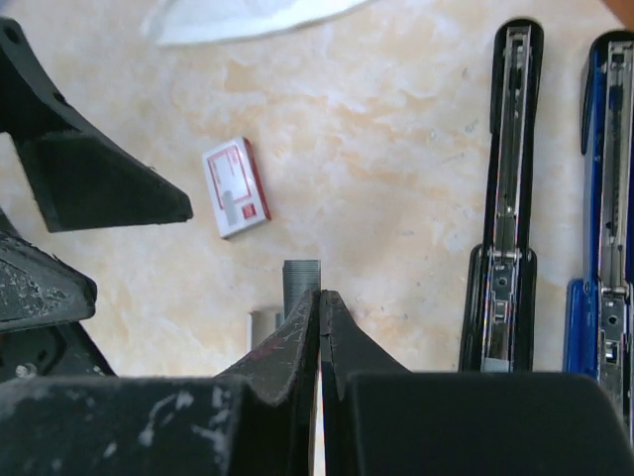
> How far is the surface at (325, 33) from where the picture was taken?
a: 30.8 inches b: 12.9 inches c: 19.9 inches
b: 12.9 inches
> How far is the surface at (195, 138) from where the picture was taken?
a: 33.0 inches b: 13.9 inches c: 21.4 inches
b: 13.9 inches
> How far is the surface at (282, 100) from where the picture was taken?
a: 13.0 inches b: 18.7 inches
a: 13.0 inches
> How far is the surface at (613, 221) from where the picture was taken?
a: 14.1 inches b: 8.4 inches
b: 8.4 inches
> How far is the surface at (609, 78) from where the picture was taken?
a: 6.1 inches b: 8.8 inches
b: 8.8 inches
